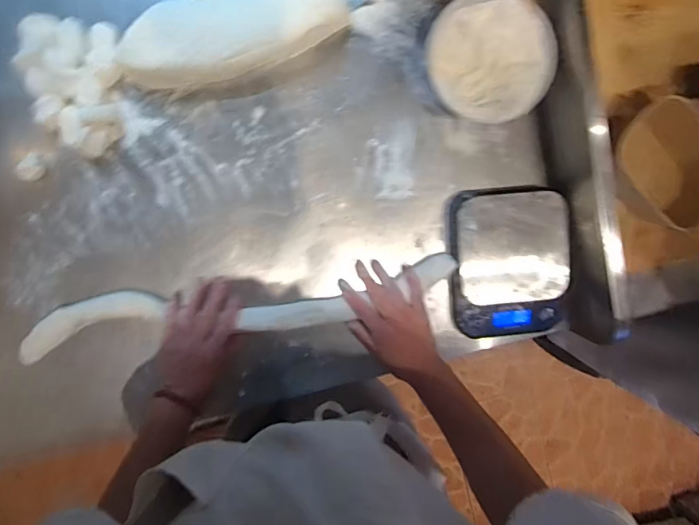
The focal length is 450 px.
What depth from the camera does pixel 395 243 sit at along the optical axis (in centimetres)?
61.2

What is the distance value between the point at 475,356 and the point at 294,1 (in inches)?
44.70

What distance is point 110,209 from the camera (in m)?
0.566

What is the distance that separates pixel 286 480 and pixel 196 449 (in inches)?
3.43

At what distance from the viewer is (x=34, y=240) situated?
1.818 feet

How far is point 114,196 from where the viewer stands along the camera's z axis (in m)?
0.564

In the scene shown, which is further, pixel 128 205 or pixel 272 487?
pixel 128 205

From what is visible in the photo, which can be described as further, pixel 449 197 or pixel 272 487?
pixel 449 197

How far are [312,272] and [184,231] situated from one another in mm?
176

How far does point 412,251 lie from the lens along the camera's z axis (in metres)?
0.615

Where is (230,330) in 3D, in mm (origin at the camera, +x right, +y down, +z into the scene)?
(-154, 87, 578)

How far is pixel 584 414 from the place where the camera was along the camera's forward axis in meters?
1.429

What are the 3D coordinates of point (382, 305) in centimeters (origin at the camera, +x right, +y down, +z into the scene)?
(4.4, 5.6, 59.6)

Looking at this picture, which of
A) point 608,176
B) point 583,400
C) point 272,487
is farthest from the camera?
point 583,400

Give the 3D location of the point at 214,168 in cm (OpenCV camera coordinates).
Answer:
(-17.6, -12.3, 57.7)

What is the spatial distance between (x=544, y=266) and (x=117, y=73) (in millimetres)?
591

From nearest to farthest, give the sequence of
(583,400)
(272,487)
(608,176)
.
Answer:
(272,487), (608,176), (583,400)

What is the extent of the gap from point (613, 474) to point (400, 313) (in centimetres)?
126.8

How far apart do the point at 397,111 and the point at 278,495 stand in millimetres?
466

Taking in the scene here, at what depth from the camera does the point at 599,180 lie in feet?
1.751

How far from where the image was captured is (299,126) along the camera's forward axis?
578 millimetres

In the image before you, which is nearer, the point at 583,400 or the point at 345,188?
the point at 345,188

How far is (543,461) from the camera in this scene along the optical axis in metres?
1.449
